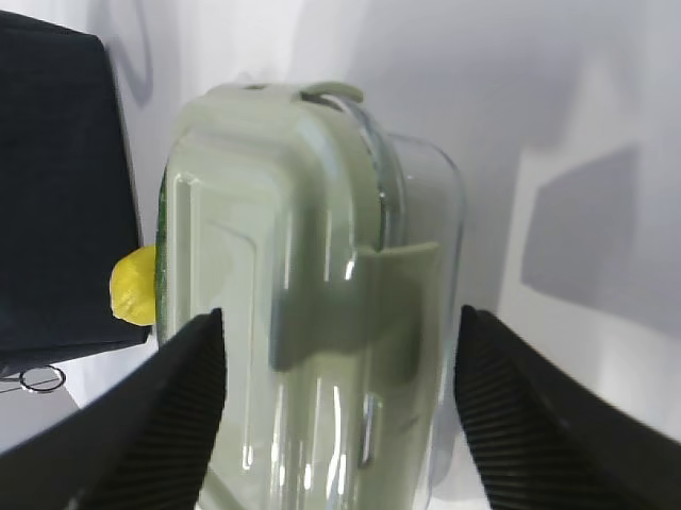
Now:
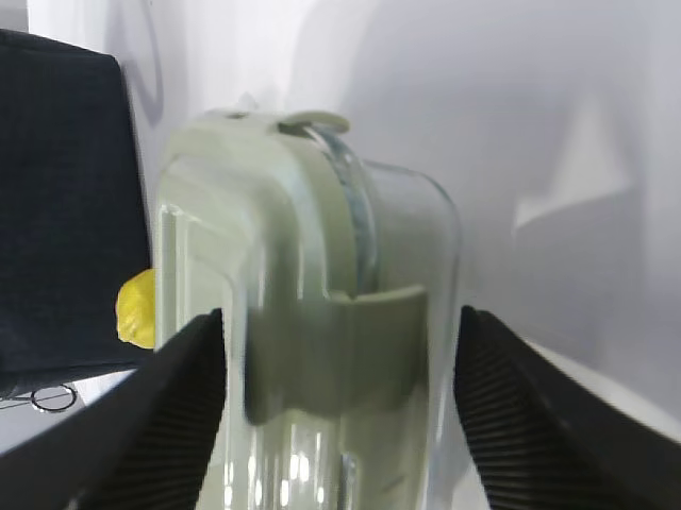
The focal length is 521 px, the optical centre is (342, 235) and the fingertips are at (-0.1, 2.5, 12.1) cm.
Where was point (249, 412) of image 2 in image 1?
[276, 360]
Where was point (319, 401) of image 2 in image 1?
[345, 343]
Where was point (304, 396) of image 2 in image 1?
[330, 341]
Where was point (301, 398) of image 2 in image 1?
[327, 343]
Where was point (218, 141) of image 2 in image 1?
[237, 111]
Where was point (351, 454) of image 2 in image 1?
[373, 394]
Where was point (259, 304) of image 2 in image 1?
[285, 262]
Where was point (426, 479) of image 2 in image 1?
[431, 431]
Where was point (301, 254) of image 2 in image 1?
[329, 214]
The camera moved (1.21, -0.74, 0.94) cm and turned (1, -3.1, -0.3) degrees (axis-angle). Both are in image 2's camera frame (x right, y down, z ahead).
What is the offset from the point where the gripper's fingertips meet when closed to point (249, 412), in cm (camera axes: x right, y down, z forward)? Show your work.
Match in image 1: (276, 360)
Lens distortion: small
Without the rotation = (276, 360) rotated by (-1, 3.1, 0.3) degrees = (304, 369)
Parallax in x = 304 - 249 = 55 px
Pixels from centre = 304 - 342 = -38 px
Depth = (focal length * move right - pixels from centre * move ahead) / parallax = (521 * 1.21 - (-38) * 0.94) / 55 = (630.41 - (-35.72)) / 55 = 666.13 / 55 = 12.1 cm
Right of the camera = (x - centre x) * depth / focal length = (249 - 342) * 12.1 / 521 = -2.2 cm
Down from the camera = (y - centre y) * depth / focal length = (412 - 235) * 12.1 / 521 = 4.1 cm
Offset = (right, down, depth) - fingertips = (-2.2, 4.1, 12.1) - (-0.1, 2.5, 12.1) = (-2.1, 1.6, 0.0) cm
Between the fingers? maybe
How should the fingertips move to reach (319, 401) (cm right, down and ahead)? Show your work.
Match in image 1: (345, 343)
Lens distortion: small
Without the rotation = (345, 343) rotated by (-1, 3.1, 0.3) degrees = (373, 353)
Parallax in x = 373 - 319 = 54 px
Pixels from centre = 373 - 342 = 31 px
Depth = (focal length * move right - pixels from centre * move ahead) / parallax = (521 * 1.21 - 31 * 0.94) / 54 = (630.41 - 29.14) / 54 = 601.27 / 54 = 11.1 cm
Right of the camera = (x - centre x) * depth / focal length = (319 - 342) * 11.1 / 521 = -0.5 cm
Down from the camera = (y - centre y) * depth / focal length = (401 - 235) * 11.1 / 521 = 3.5 cm
Offset = (right, down, depth) - fingertips = (-0.5, 3.5, 11.1) - (-0.1, 2.5, 12.1) = (-0.4, 1.0, -1.0) cm
Between the fingers? yes
